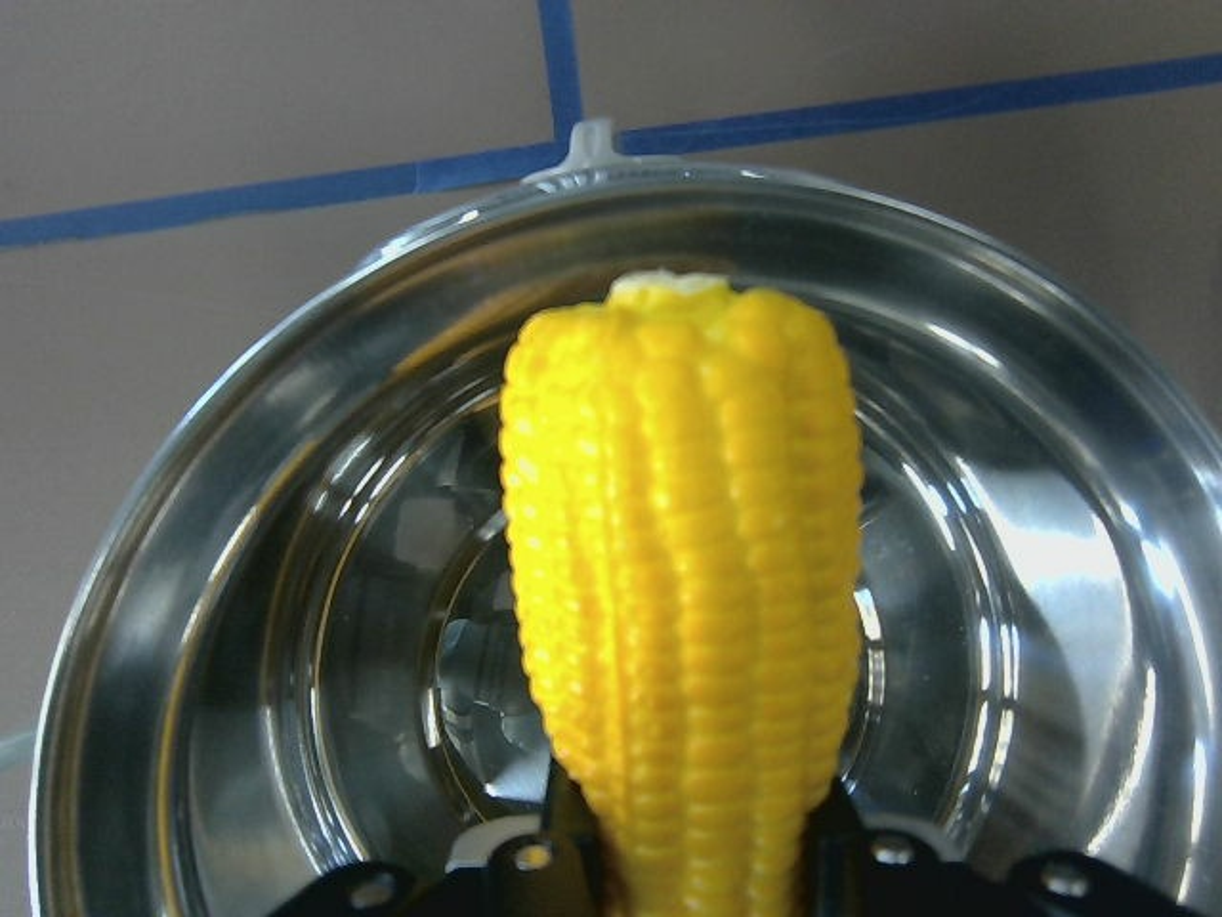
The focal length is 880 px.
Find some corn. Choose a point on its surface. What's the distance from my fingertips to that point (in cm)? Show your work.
Where the fingertips would meet: pixel (684, 779), depth: about 16.0 cm
Corn: pixel (680, 440), depth: about 11.7 cm
Ahead = object depth - fingertip depth = 11.7 - 16.0 = -4.3 cm
Right of the fingertips: about -0.4 cm
Down from the fingertips: about -6.1 cm
Straight-line distance = sqrt(ahead^2 + right^2 + down^2) = sqrt((-4.3)^2 + (-0.4)^2 + (-6.1)^2) = 7.5 cm
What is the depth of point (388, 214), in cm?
27.8
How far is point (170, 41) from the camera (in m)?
0.27
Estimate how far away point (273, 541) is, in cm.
17.7
